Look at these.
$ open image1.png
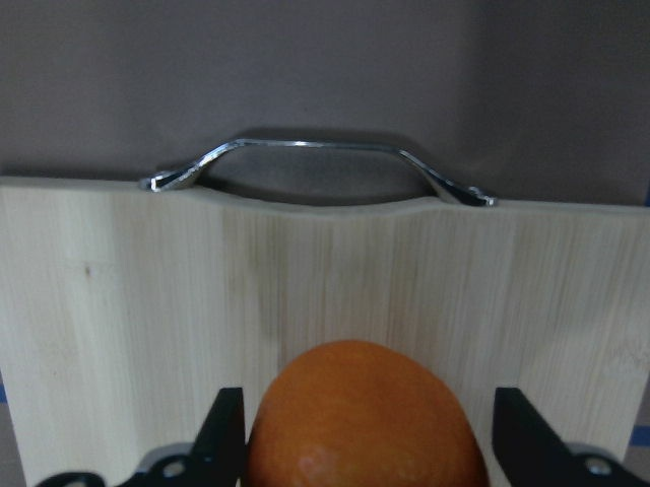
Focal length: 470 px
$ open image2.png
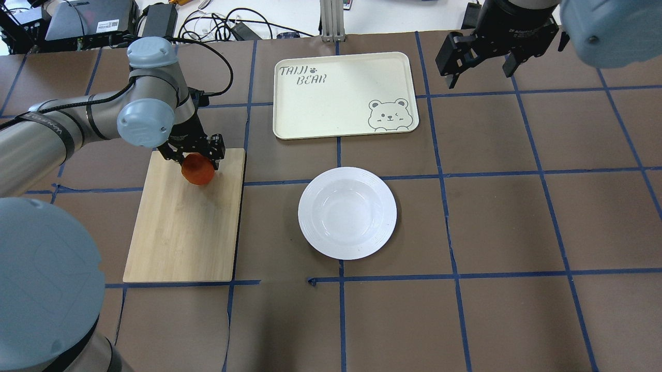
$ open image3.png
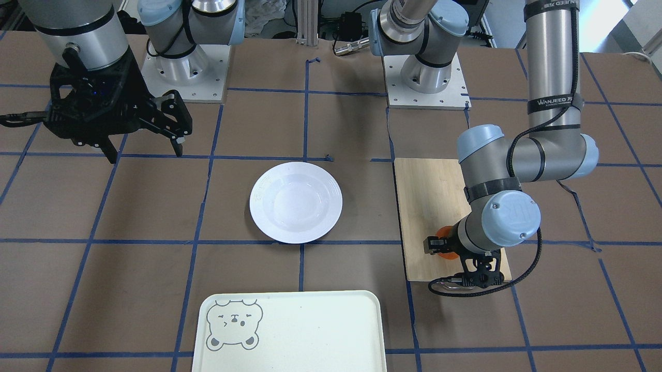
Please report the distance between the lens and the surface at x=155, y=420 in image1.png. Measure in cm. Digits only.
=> 18.9
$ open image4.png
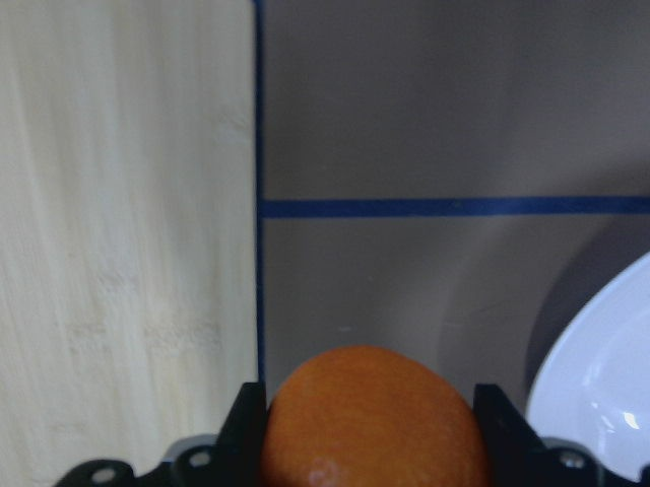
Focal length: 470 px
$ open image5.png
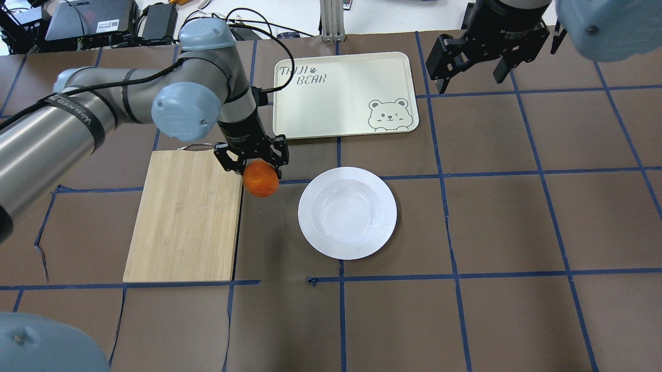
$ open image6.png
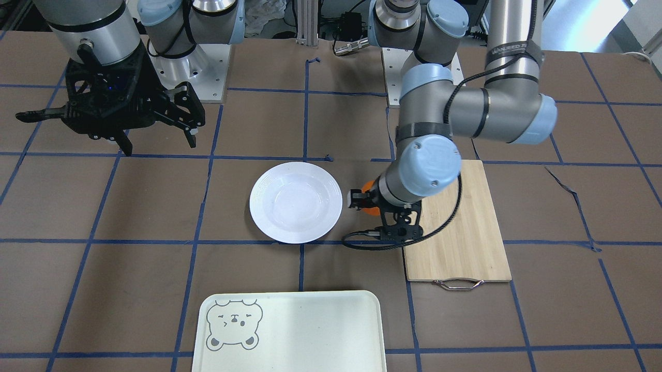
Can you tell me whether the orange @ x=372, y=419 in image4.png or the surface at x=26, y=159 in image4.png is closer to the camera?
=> orange @ x=372, y=419 in image4.png
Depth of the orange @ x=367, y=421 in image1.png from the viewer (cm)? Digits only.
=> 11.9
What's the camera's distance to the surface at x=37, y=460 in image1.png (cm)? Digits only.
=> 20.2
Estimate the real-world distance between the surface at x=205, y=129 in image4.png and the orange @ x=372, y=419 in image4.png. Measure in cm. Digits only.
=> 15.1
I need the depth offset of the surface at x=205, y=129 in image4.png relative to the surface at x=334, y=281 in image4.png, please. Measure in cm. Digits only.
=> -3.9
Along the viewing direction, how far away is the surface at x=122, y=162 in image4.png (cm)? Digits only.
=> 21.2
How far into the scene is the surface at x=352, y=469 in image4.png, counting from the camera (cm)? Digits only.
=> 10.3
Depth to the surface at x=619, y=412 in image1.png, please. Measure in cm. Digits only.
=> 17.0
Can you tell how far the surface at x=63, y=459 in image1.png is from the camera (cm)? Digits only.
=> 20.0
